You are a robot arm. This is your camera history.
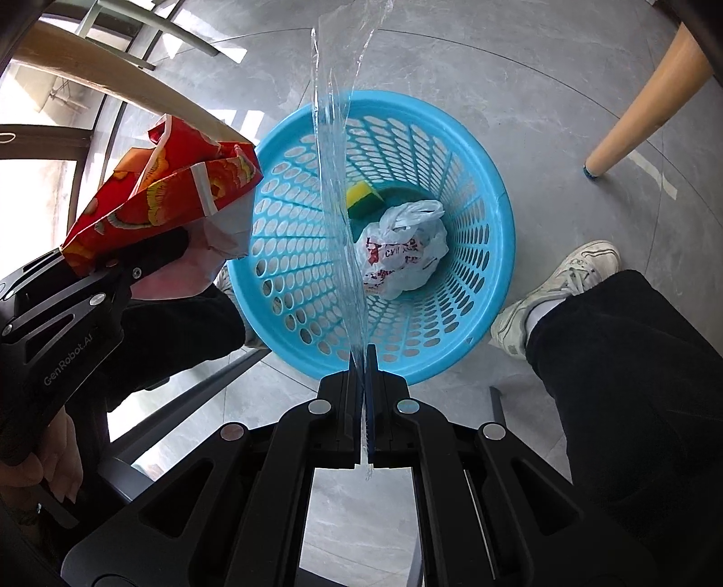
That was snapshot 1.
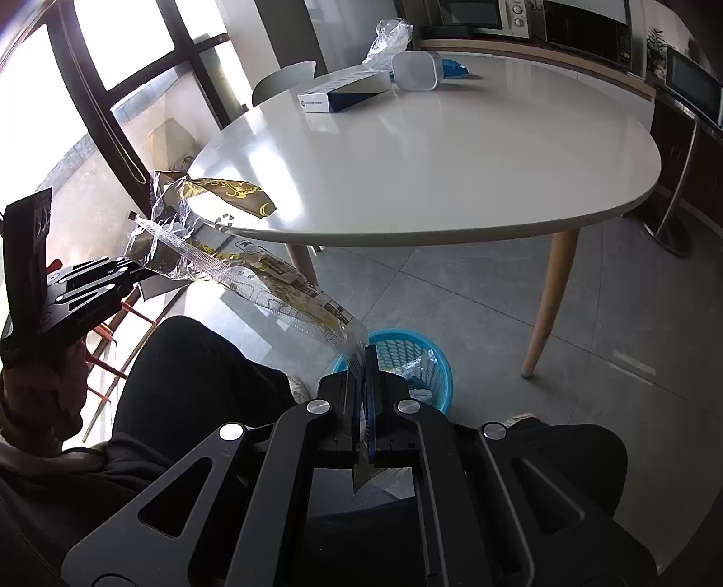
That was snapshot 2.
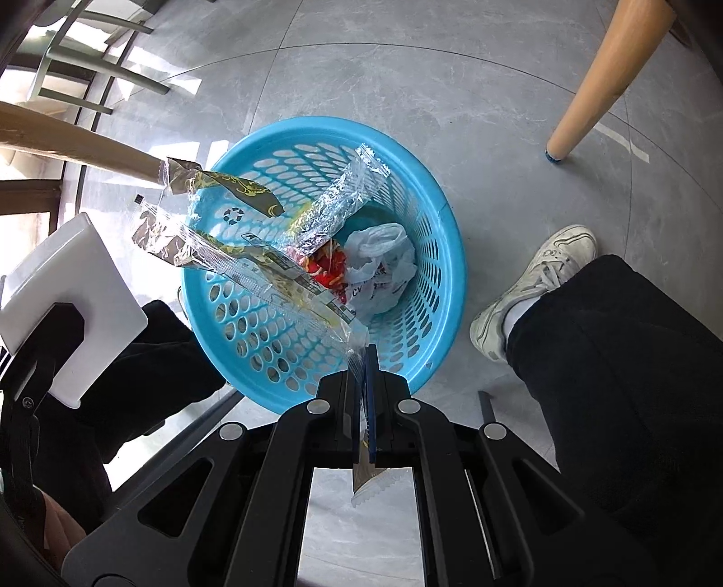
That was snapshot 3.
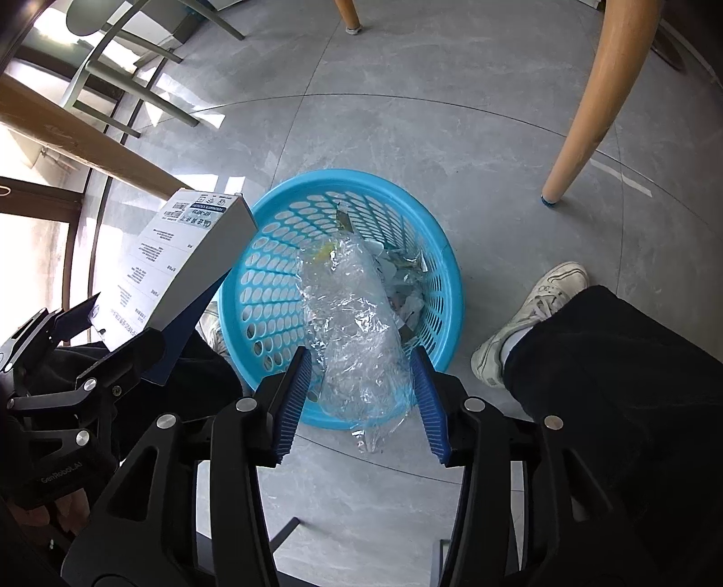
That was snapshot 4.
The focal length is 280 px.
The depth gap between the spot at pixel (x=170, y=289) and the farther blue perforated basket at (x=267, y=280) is 24.9 centimeters.
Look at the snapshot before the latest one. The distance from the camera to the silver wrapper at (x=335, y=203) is 27.4 centimeters.
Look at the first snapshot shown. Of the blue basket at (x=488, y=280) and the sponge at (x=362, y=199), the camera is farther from the sponge.
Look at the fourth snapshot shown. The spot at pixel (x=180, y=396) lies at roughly 31.9 centimeters from the camera.
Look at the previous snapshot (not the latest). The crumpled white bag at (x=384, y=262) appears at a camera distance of 37.4 centimeters.
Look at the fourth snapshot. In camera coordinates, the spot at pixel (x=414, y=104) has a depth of 49.3 centimeters.
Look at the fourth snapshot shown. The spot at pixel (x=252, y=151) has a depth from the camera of 58.9 centimeters.
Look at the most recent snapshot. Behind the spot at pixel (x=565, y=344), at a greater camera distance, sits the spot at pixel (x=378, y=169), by 27.4 centimeters.
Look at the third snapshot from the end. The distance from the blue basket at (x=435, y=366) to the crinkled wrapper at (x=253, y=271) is 57.7 centimeters.
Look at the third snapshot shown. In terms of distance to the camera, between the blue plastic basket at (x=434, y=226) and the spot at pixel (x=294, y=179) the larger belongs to the spot at pixel (x=294, y=179).
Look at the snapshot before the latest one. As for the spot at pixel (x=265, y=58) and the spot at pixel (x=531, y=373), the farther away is the spot at pixel (x=265, y=58).
